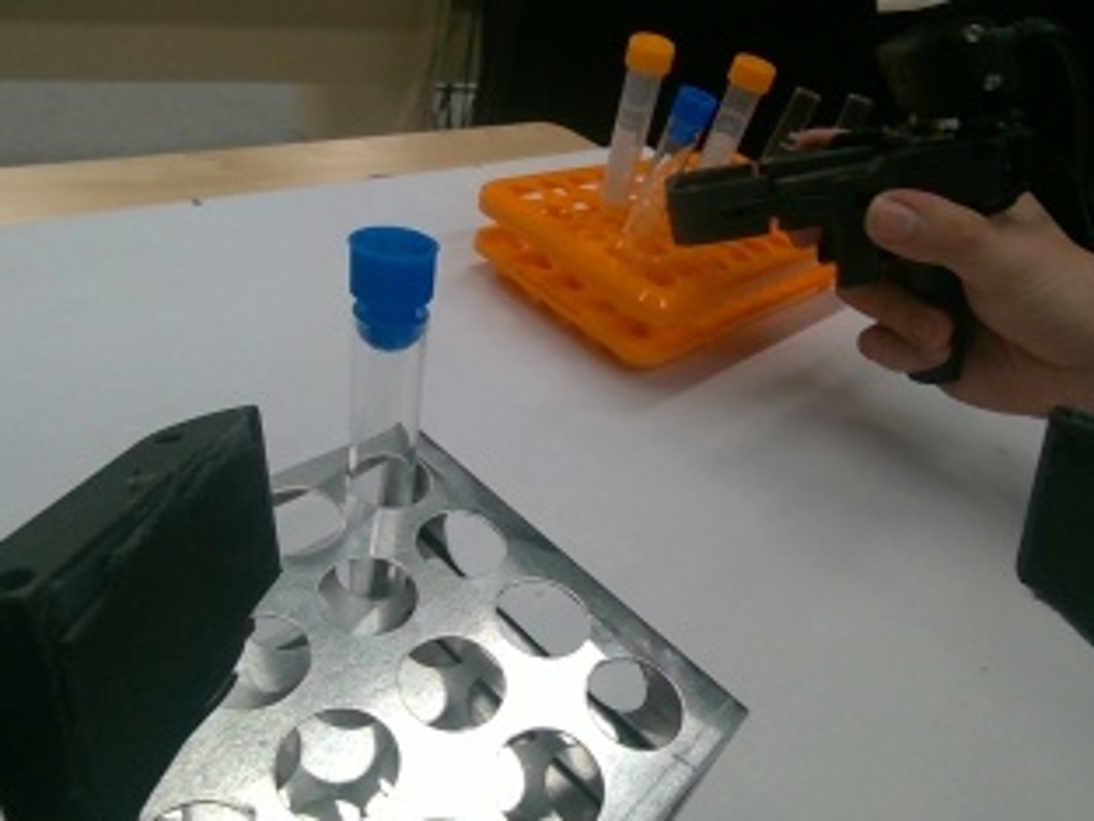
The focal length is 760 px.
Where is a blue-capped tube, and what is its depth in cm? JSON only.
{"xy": [393, 253], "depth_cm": 13.8}
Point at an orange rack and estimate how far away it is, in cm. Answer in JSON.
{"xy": [655, 295], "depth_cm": 33.1}
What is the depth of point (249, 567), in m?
0.084
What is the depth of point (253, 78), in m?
1.558
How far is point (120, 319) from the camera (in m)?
0.304
